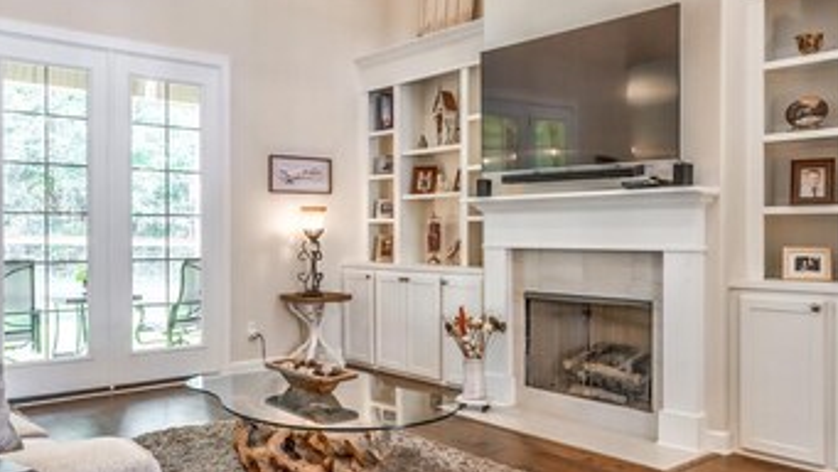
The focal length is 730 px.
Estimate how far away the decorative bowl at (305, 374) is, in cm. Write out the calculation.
Opposite edges: (266, 367), (358, 375)
Physical span ≈ 38.5 cm
Apparent span = sqrt((358 - 266)^2 + (375 - 367)^2) = 92 px
Distance = focal length * physical span / apparent span = 730 * 38.5 / 92 = 305.5 cm
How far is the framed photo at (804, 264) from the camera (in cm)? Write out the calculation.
Opposite edges: (781, 264), (834, 264)
Physical span ≈ 25.7 cm
Apparent span = 834 - 781 = 53 px
Distance = focal length * physical span / apparent span = 730 * 25.7 / 53 = 354.0 cm
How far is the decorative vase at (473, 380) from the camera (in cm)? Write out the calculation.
Opposite edges: (473, 357), (473, 408)
Physical span ≈ 30.8 cm
Apparent span = 408 - 357 = 51 px
Distance = focal length * physical span / apparent span = 730 * 30.8 / 51 = 440.9 cm
